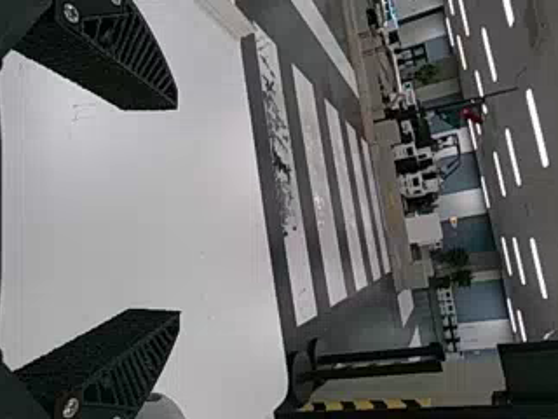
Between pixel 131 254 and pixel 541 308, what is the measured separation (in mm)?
9531

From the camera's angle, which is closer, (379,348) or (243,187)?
(243,187)

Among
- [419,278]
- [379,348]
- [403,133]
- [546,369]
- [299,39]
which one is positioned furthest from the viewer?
[403,133]

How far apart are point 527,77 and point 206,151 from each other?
264.26 inches

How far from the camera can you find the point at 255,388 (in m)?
0.60

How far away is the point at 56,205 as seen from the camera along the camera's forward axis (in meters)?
0.37

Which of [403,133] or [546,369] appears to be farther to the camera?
[403,133]

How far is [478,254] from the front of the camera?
1331.6 centimetres

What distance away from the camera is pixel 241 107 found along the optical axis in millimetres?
739

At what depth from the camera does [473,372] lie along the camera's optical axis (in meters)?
2.42

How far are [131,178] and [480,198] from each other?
1482.1 cm

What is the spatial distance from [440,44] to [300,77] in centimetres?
1223.3

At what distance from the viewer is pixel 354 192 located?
4.84 meters

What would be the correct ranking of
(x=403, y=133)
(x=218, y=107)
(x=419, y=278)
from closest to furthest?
1. (x=218, y=107)
2. (x=419, y=278)
3. (x=403, y=133)

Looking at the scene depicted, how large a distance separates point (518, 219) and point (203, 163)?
968.7cm

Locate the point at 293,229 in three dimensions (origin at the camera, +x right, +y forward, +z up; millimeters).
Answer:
(116, 2817, -148)

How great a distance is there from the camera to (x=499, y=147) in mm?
8753

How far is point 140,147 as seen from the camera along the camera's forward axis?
477 millimetres

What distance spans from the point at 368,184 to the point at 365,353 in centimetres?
358.5

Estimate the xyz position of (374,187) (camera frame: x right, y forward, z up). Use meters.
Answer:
(1.589, 6.189, 0.364)

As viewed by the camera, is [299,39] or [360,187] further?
[360,187]

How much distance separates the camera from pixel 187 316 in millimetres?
490

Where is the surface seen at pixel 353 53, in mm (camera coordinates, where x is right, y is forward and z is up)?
(1336, 6675, 2808)
